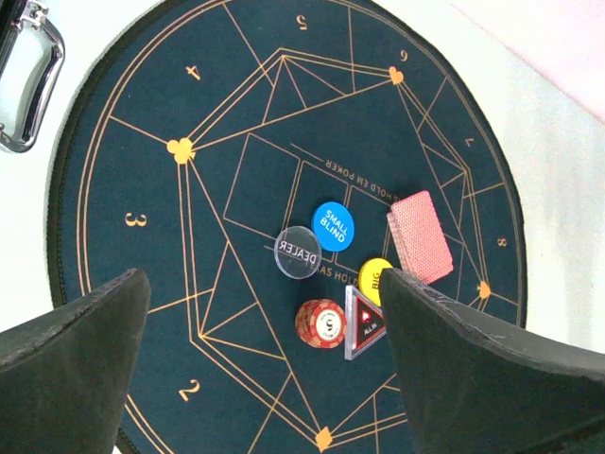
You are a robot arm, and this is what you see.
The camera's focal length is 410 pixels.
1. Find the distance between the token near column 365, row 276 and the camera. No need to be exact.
around 422 millimeters
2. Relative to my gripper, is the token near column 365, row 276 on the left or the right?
right
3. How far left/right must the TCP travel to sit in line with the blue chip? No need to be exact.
69 millimeters to the right
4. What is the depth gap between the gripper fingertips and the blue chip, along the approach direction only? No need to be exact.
around 184 millimeters
